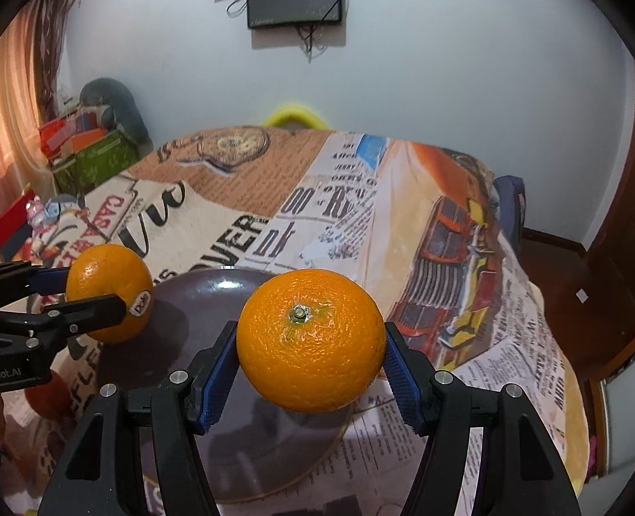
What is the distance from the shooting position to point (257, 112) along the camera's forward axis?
104.7cm

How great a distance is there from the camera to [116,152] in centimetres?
102.0

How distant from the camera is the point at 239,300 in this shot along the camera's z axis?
208 mm

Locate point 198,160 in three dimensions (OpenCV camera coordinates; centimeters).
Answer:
(-19.2, -16.0, 36.2)

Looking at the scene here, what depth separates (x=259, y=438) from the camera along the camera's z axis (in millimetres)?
128

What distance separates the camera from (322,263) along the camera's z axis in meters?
0.25

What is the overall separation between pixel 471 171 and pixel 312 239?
305 millimetres

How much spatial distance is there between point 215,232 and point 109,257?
17.4 centimetres

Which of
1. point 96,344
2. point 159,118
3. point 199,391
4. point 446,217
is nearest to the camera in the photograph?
point 199,391

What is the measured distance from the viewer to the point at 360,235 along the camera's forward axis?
0.27 metres

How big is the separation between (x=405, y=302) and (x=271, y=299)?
153 mm

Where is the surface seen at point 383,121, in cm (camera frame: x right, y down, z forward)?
(29.8, -61.1, 100.6)

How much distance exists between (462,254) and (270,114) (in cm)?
110.9

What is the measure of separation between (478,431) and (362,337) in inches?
5.51

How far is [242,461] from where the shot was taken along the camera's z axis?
0.362 ft

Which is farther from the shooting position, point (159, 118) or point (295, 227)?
point (159, 118)

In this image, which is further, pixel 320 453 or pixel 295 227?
pixel 295 227

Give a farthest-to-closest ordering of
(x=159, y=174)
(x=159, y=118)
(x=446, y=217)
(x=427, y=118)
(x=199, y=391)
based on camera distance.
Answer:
(x=159, y=118), (x=427, y=118), (x=159, y=174), (x=446, y=217), (x=199, y=391)

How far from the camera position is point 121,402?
2.05 inches

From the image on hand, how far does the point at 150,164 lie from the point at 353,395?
0.48m

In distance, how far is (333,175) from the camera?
0.35 m

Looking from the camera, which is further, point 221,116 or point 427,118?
point 221,116

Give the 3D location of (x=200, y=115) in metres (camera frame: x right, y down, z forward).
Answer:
(-0.590, -0.734, 1.067)
